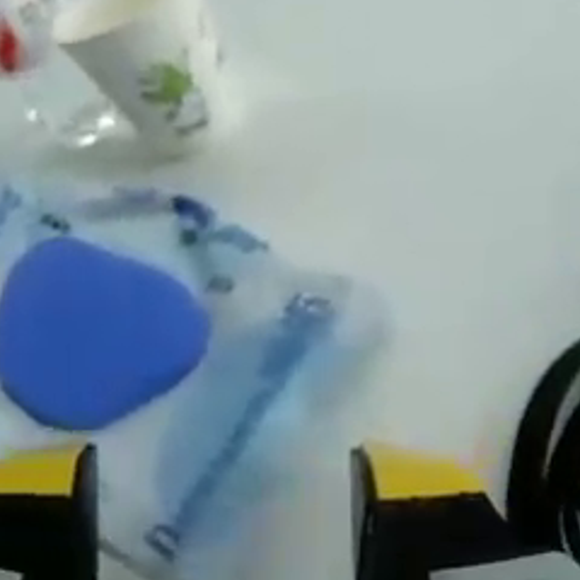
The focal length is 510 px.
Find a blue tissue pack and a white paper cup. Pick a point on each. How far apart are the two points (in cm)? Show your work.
Blue tissue pack: at (119, 320), depth ≈ 18.6 cm
White paper cup: at (141, 32), depth ≈ 18.6 cm
Difference across the image ≈ 10.9 cm
Depth difference = 18.6 − 18.6 = 0.0 cm
Straight-line distance = √(difference across the image² + depth difference²) = √(10.9² + 0.0²) = 10.9 cm
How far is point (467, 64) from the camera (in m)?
0.20
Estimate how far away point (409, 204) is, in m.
0.18
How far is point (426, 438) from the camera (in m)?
0.13
